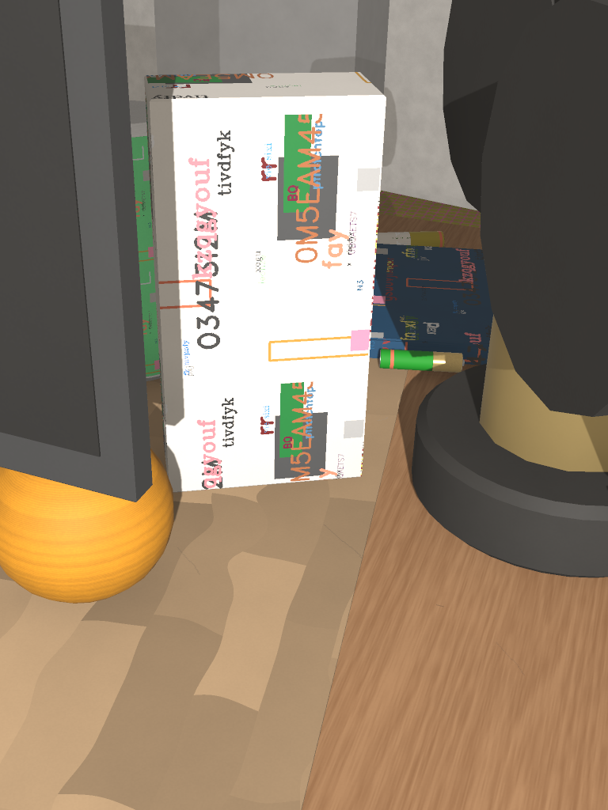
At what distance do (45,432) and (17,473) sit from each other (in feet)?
0.374

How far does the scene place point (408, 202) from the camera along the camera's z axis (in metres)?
3.658

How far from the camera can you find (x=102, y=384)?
0.756ft

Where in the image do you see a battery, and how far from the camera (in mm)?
[421,361], 539 mm

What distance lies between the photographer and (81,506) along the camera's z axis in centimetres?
34.2

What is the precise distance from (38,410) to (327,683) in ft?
0.520

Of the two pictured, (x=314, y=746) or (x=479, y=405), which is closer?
(x=314, y=746)

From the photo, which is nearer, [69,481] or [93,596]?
[69,481]

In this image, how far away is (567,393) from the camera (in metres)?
0.246

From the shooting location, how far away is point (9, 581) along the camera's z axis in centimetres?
38.8

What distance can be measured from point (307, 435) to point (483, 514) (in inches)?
3.34

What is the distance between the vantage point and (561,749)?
0.326 metres

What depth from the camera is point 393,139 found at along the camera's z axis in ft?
11.983

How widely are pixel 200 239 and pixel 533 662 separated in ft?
0.651

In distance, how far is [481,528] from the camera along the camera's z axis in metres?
0.403

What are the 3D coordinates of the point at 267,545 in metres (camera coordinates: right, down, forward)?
(-0.015, 0.057, 0.411)

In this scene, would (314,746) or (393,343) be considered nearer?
(314,746)

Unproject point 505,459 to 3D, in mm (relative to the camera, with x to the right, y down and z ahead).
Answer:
(82, 22, 409)
